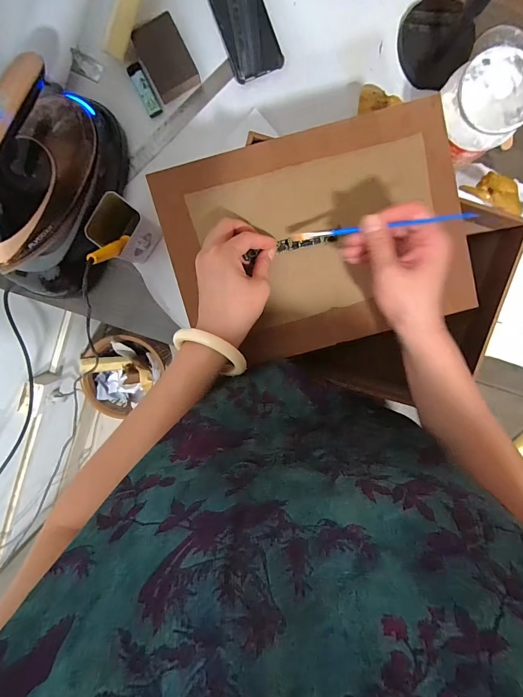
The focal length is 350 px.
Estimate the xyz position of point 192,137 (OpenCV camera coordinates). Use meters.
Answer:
(-0.113, -0.346, 0.568)

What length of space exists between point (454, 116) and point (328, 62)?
0.761 feet

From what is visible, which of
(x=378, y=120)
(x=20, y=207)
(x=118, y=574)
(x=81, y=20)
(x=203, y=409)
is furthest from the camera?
(x=81, y=20)

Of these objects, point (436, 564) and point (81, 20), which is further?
point (81, 20)

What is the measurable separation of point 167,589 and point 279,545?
0.185ft

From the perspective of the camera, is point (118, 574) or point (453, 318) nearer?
point (118, 574)

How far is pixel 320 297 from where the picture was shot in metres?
0.406

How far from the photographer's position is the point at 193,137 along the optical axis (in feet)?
1.863

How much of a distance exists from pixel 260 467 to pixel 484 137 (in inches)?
20.78

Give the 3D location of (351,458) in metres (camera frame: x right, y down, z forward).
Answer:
(0.063, 0.078, 0.245)

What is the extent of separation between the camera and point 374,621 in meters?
0.155

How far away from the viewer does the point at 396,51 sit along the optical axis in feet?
1.835

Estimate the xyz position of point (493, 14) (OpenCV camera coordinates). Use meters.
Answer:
(0.401, -0.576, 0.598)

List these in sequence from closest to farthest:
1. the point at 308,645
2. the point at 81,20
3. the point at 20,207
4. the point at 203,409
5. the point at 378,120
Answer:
the point at 308,645 → the point at 203,409 → the point at 378,120 → the point at 20,207 → the point at 81,20

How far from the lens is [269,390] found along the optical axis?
36.2cm

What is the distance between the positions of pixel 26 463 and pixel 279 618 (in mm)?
1025

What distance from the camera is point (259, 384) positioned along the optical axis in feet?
1.195

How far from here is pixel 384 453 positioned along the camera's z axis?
25.5 centimetres

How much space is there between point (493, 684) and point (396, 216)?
310mm

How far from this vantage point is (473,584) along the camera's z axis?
162 millimetres

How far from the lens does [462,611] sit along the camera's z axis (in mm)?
154

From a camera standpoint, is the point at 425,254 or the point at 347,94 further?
the point at 347,94

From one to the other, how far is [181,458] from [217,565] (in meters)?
0.089
